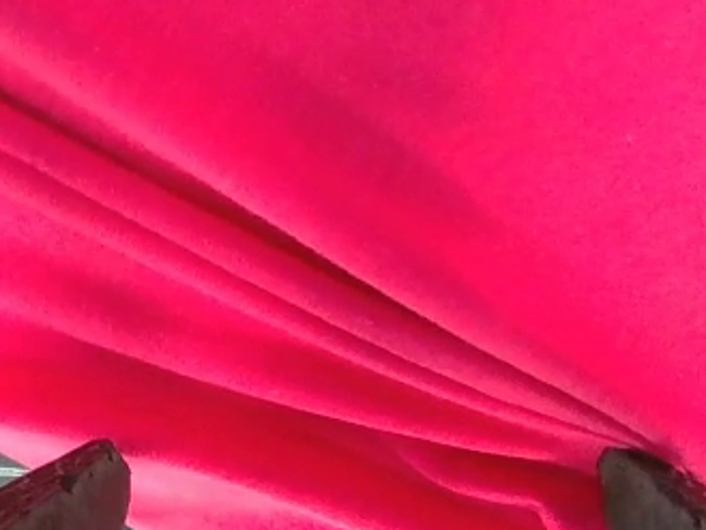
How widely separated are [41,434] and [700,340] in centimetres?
12.3

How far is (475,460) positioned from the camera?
148mm

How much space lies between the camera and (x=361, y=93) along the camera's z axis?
114 millimetres

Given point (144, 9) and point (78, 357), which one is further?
point (78, 357)

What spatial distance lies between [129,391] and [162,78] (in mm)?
67

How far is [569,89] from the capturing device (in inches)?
4.21

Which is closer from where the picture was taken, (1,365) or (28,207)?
(28,207)

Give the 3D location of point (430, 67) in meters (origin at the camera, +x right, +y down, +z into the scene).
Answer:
(0.010, -0.025, 0.109)

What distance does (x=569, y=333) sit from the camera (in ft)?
0.409

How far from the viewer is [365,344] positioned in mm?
137

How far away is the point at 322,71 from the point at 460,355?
0.048 metres

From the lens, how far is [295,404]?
0.147 meters

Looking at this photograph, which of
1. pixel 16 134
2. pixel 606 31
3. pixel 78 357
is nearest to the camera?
pixel 606 31

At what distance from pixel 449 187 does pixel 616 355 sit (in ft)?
0.119

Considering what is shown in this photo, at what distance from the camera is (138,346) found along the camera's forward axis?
0.149 metres

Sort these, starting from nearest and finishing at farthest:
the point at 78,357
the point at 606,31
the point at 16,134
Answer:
the point at 606,31
the point at 16,134
the point at 78,357

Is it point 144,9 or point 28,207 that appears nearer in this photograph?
point 144,9

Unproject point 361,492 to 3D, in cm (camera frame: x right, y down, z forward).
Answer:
(0.2, 4.3, 15.5)

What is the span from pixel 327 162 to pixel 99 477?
0.062 m

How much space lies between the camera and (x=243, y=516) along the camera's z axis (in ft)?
0.560

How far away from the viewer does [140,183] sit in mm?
132

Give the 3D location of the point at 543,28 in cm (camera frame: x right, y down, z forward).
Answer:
(2.3, -2.8, 10.4)
